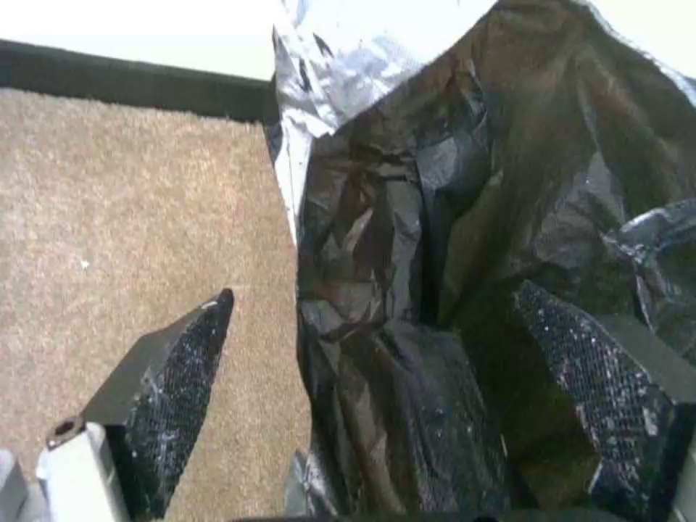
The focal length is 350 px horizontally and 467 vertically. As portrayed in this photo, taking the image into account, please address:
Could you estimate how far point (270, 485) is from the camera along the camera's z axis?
0.357 meters

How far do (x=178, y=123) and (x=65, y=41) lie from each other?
0.130 m

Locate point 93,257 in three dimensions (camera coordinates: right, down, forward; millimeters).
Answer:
(-288, -8, 395)

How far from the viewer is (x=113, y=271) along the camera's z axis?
0.396 meters

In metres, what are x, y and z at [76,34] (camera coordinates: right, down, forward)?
(-0.301, -0.194, 0.386)

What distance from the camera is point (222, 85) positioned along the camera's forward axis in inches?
18.07

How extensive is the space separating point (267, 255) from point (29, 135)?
0.301 metres

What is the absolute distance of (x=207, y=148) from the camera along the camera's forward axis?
0.473 m

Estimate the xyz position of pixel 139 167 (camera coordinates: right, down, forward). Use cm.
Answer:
(-26.4, -9.5, 44.3)

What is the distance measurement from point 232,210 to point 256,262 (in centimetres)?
6.3

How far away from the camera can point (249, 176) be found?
18.73 inches

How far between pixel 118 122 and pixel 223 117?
13.1 centimetres

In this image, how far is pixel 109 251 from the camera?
40.1 cm

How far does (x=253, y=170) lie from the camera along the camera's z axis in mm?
480

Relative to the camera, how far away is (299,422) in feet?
1.269

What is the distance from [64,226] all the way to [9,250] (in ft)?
0.164

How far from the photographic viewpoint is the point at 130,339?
37.6 centimetres

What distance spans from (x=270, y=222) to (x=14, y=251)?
0.271 meters
